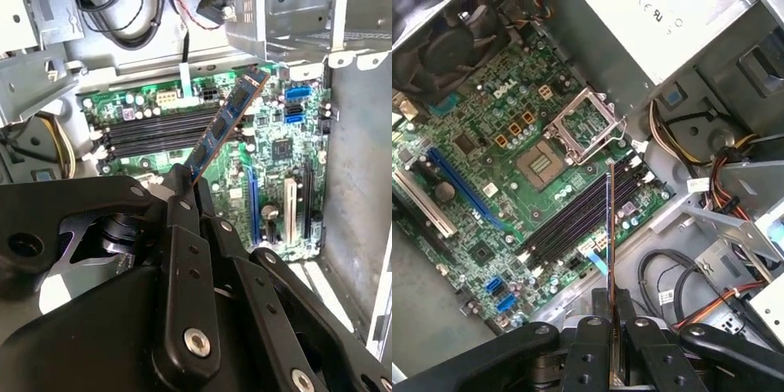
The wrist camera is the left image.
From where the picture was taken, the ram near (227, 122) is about 148 millimeters away.
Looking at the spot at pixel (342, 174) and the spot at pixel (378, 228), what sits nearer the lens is the spot at pixel (378, 228).
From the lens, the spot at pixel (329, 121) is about 332 millimeters away.
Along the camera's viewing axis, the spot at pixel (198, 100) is 318 millimeters out.
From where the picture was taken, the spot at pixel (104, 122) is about 323 millimeters away.
